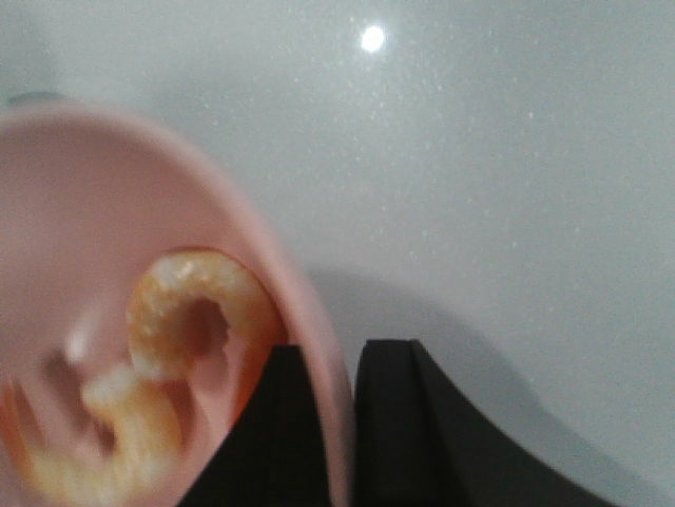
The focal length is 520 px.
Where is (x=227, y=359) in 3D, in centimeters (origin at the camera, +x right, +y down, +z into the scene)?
(-2.9, 3.2, 14.3)

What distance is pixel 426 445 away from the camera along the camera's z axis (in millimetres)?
84

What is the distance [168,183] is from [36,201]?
0.04 meters

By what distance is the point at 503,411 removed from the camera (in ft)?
0.45

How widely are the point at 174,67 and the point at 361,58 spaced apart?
7.2cm

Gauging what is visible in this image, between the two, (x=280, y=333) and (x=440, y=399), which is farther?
(x=280, y=333)

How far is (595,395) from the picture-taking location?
0.13 meters

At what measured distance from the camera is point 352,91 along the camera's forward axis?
0.15 meters

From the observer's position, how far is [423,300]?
145mm

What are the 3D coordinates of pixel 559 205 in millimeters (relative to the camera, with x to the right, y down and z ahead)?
(56, -9, 130)

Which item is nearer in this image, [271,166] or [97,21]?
[271,166]

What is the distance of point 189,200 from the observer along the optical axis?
138mm

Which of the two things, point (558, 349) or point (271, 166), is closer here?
point (558, 349)

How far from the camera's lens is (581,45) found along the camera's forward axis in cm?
12.8

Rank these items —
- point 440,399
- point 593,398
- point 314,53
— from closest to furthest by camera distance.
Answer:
point 440,399 < point 593,398 < point 314,53

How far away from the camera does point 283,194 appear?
0.540 ft

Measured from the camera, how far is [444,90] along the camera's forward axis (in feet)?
0.47

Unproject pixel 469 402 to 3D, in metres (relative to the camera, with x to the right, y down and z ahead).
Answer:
(0.023, 0.028, 0.089)

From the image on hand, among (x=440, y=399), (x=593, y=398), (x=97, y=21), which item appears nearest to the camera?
(x=440, y=399)

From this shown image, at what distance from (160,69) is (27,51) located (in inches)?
3.01

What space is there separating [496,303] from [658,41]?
72 millimetres

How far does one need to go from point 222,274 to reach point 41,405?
0.07 m

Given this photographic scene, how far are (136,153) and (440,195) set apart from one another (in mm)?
80
